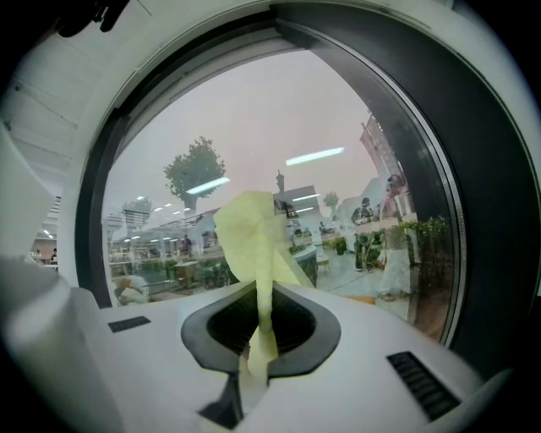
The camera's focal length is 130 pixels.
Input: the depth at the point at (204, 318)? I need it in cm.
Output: 12.7 centimetres
